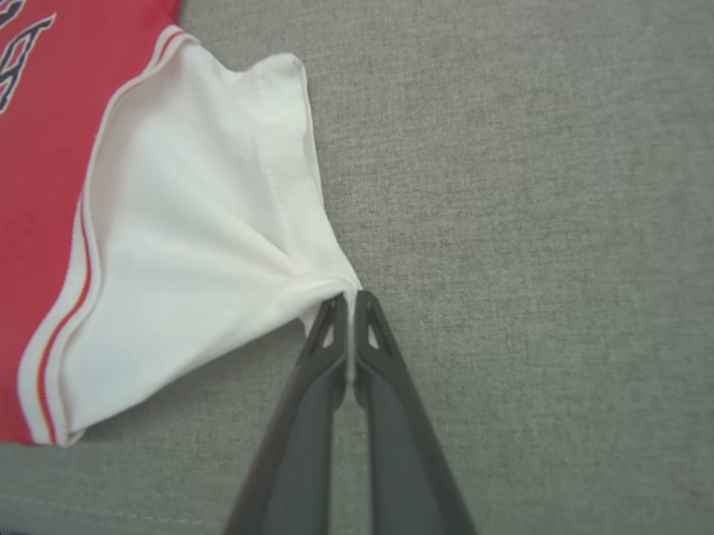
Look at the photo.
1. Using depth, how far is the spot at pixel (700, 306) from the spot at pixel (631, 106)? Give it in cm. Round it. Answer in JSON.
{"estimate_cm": 7}
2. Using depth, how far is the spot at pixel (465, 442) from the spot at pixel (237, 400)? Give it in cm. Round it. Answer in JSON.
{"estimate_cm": 8}
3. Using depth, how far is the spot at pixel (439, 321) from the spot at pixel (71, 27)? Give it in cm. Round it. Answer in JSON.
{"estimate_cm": 23}
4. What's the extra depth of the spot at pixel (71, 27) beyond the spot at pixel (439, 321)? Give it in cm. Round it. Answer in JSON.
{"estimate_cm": 5}
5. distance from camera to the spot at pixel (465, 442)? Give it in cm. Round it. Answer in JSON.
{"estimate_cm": 11}
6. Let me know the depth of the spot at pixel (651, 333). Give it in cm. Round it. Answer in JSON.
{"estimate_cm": 12}
